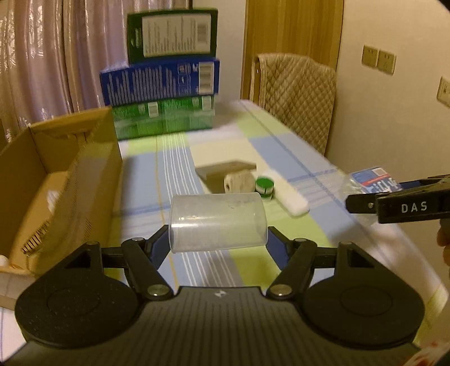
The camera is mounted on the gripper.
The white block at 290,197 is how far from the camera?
32.9 centimeters
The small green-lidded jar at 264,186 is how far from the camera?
32.9 centimeters
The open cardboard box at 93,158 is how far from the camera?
24.2 centimeters
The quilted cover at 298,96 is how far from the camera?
73.6 centimeters
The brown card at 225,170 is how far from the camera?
33.4 centimeters
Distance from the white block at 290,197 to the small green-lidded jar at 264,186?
4.7 centimeters
